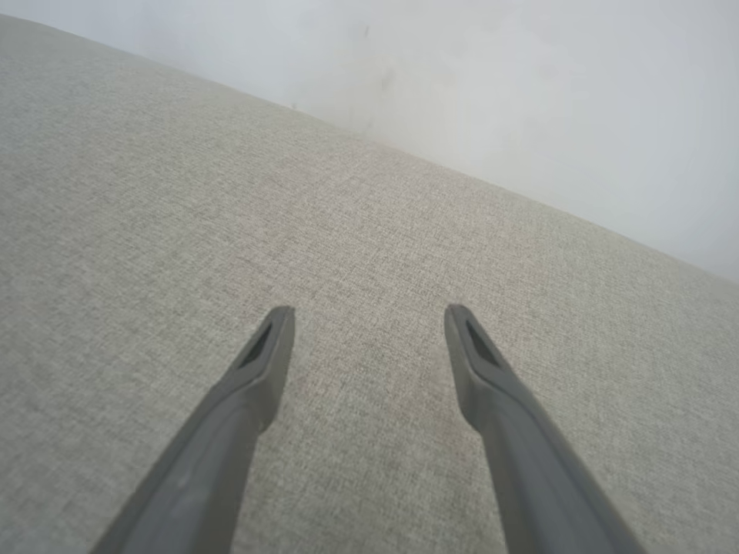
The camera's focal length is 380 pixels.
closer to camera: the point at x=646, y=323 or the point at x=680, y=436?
the point at x=680, y=436
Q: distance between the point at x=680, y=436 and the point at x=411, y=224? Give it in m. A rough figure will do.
0.14 meters
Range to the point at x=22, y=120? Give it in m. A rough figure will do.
0.19 meters
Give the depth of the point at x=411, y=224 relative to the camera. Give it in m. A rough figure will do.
0.20 meters
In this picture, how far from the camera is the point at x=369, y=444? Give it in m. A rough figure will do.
0.11 meters
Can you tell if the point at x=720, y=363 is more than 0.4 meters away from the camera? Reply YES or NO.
NO
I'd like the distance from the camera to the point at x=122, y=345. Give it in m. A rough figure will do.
0.12 meters
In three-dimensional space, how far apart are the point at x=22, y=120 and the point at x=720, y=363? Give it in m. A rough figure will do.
0.37 meters
